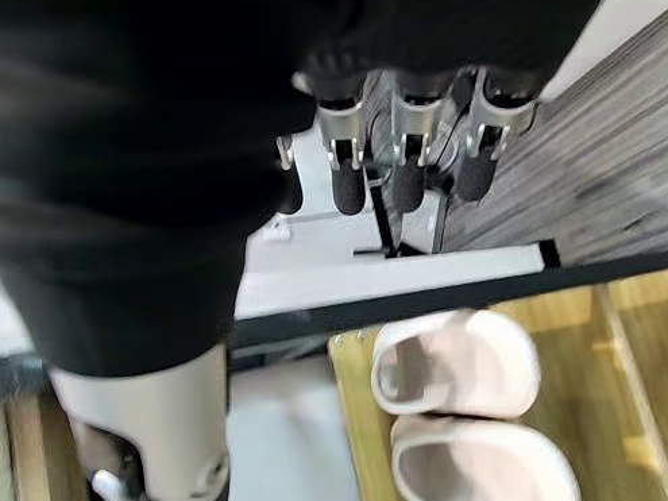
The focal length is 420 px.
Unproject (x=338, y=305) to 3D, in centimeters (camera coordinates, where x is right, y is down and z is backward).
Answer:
(0.3, 4.3, -32.0)

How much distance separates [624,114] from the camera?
0.684 metres

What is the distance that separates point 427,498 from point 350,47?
16.55 inches

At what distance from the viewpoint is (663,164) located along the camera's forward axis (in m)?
0.636

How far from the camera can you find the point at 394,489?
0.510 metres

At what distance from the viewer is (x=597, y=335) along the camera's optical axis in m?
0.460

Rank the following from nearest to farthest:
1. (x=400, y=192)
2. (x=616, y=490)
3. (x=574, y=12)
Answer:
1. (x=574, y=12)
2. (x=400, y=192)
3. (x=616, y=490)

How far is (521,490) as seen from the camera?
332mm

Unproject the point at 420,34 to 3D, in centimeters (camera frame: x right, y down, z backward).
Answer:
(1.3, -3.3, -6.9)

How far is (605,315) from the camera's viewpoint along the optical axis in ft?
1.494

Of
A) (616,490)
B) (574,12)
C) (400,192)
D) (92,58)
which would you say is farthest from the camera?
(616,490)

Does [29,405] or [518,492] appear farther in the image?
[518,492]

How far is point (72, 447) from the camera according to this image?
24.1 cm

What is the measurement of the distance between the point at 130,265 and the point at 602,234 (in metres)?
0.823

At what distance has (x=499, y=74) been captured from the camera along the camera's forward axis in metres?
0.087

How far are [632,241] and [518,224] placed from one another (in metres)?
0.220

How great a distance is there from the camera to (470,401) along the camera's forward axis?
379 millimetres

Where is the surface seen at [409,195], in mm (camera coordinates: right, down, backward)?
(34, -24, -192)

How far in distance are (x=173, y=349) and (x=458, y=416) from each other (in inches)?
16.27

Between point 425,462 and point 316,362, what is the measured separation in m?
0.200

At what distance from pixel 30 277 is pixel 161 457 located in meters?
0.033

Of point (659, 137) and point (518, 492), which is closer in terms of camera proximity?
point (518, 492)
